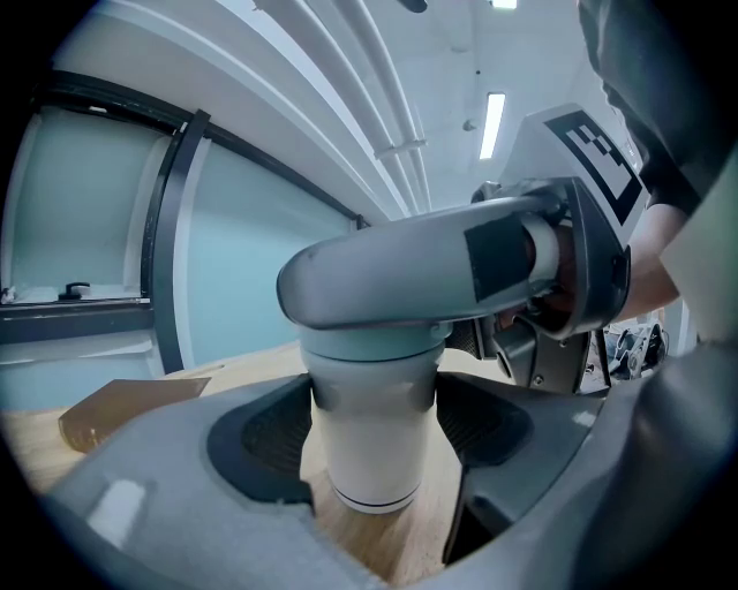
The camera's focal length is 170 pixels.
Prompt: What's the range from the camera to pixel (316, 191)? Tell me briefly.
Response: From where the picture was taken, pixel (316, 191) is about 1322 mm away.

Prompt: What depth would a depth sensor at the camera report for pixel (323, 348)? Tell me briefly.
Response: The z-distance from the camera to pixel (323, 348) is 67 mm.

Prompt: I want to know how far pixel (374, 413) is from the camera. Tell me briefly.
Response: Relative to the camera, pixel (374, 413) sits at a depth of 69 mm.

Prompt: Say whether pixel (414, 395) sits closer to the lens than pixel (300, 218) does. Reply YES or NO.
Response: YES.

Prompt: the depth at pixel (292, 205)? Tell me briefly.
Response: The distance from the camera to pixel (292, 205) is 1135 mm.

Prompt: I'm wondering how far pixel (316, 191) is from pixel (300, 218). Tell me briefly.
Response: Pixel (300, 218) and pixel (316, 191) sit about 319 mm from each other.

